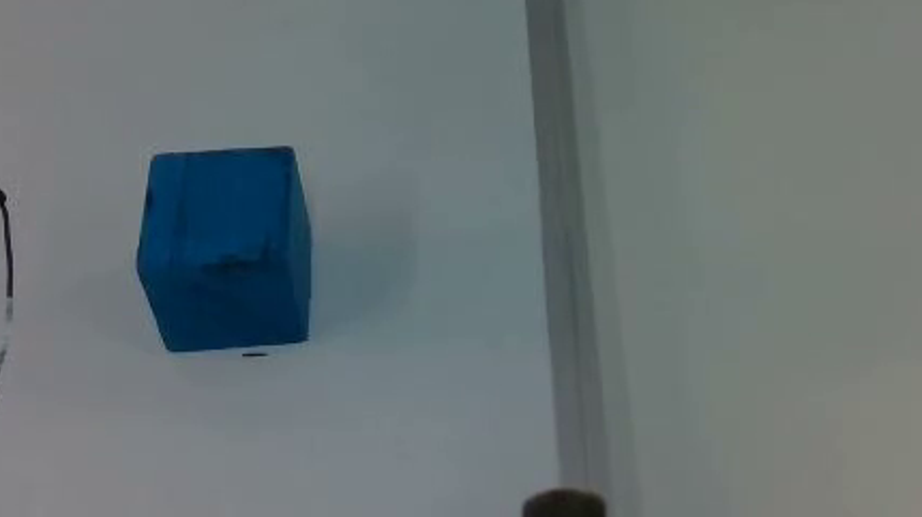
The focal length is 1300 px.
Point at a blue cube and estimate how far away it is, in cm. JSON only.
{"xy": [228, 247], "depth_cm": 41.8}
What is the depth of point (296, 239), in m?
0.444
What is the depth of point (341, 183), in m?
0.505
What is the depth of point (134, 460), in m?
0.428
